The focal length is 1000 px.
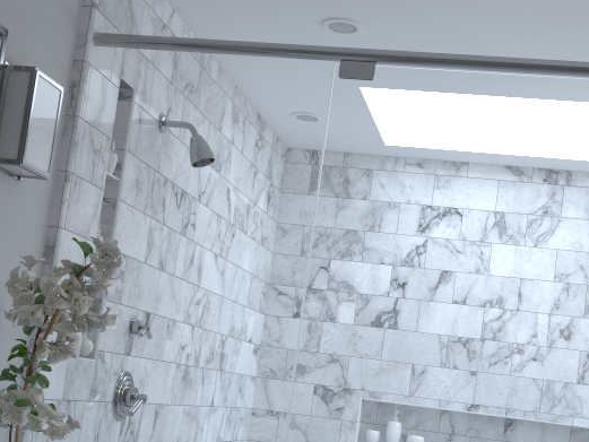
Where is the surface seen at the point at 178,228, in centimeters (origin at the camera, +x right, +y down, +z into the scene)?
(-77, 6, 668)

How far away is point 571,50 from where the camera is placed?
3431mm

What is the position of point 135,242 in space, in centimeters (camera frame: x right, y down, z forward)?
(-100, 14, 636)

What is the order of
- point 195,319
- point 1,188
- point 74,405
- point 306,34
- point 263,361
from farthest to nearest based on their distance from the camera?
point 263,361 → point 195,319 → point 74,405 → point 306,34 → point 1,188

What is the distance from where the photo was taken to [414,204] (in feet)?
25.2

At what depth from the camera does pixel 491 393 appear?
21.9 ft

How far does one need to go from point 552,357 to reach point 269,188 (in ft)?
8.24

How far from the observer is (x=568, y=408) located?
6.57m

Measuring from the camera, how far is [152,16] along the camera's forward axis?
3.39 metres

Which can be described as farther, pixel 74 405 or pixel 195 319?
pixel 195 319

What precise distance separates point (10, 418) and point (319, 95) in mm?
5457

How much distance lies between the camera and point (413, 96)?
807 cm

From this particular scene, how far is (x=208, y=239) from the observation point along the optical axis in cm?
690

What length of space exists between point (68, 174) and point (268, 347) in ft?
14.7

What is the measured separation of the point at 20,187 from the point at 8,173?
0.27ft

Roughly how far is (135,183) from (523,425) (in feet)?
9.98

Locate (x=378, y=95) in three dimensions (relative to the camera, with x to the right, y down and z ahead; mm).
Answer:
(642, -955, 7763)

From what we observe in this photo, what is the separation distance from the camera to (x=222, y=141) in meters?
7.39

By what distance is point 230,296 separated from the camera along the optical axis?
695cm

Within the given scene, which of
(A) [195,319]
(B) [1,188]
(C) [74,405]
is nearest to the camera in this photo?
(B) [1,188]

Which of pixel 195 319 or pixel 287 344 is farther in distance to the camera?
pixel 287 344

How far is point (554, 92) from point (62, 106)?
4852mm

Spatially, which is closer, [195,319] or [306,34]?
[306,34]
